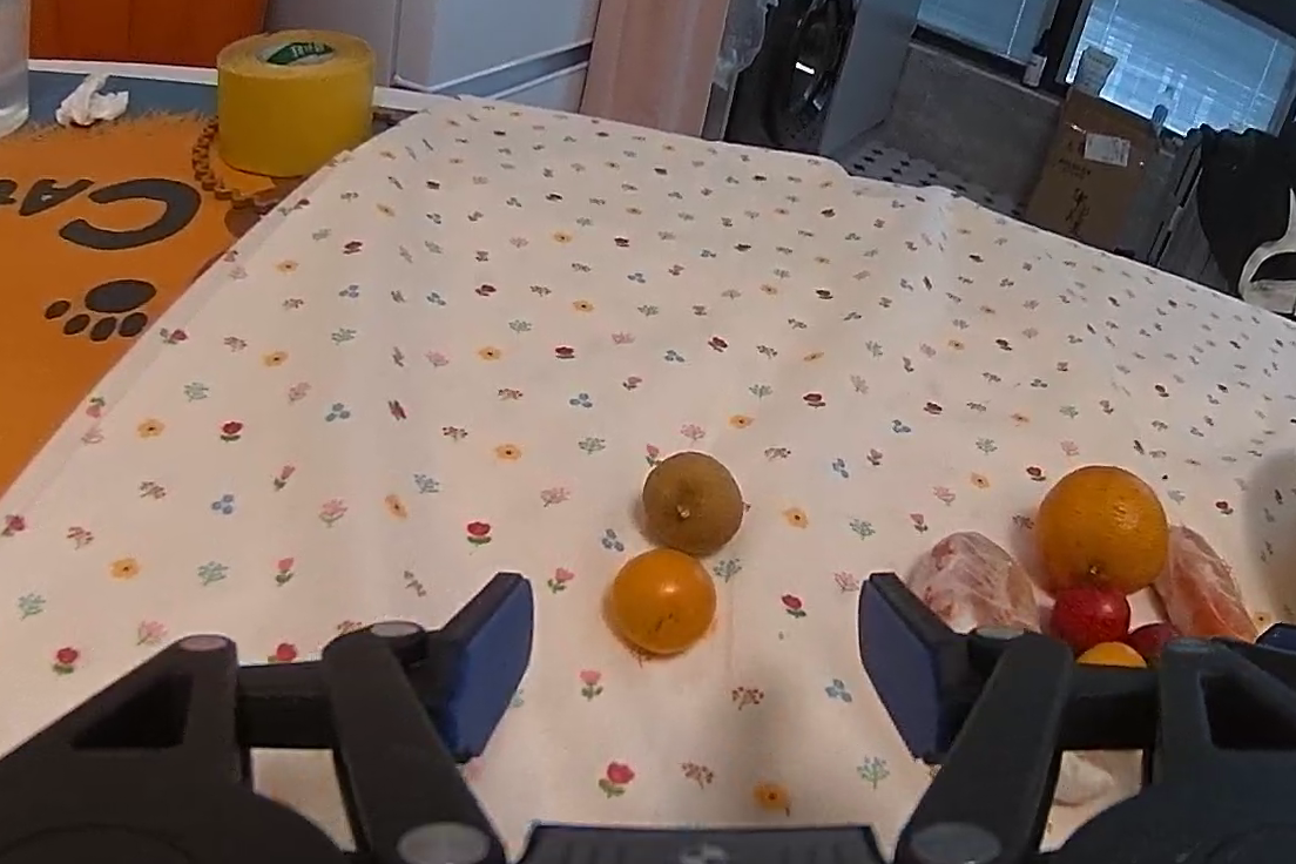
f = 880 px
I'm about to grab the small orange citrus. How wide is it (millimetres)? Reply in plain English. Answer: Roughly 27 millimeters.
how far is it the small orange citrus at x=661, y=599 to the brownish round fruit at x=693, y=500
(in millimetres) Reply in plain English. Answer: Looks like 34 millimeters.
